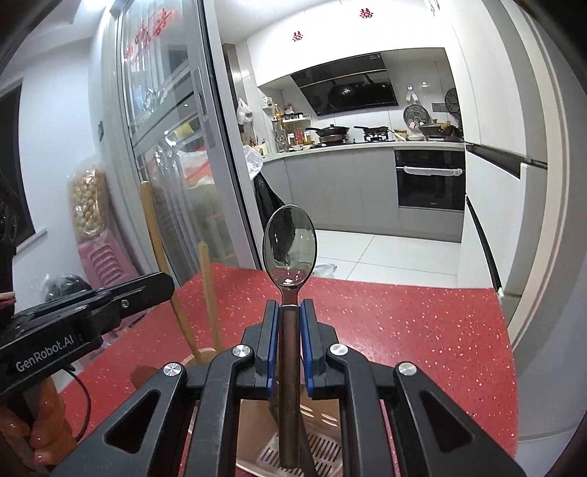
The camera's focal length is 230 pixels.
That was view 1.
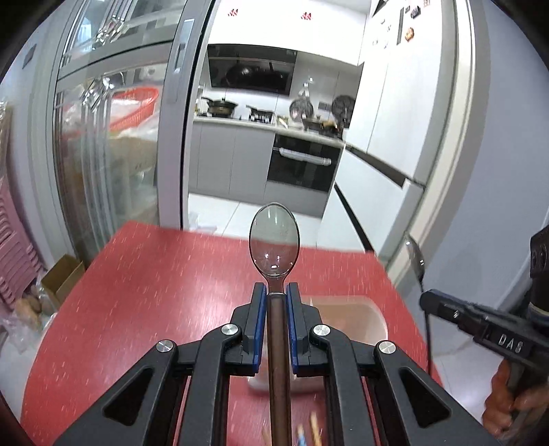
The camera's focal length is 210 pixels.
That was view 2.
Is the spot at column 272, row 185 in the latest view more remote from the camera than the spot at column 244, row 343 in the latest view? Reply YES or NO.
YES.
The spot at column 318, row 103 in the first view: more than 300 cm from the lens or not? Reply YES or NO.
NO.
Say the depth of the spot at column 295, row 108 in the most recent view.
200.3 cm.
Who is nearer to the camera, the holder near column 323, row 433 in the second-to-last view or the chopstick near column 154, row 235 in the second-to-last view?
The chopstick.
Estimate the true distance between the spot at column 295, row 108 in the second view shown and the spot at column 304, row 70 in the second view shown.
48.5 cm.
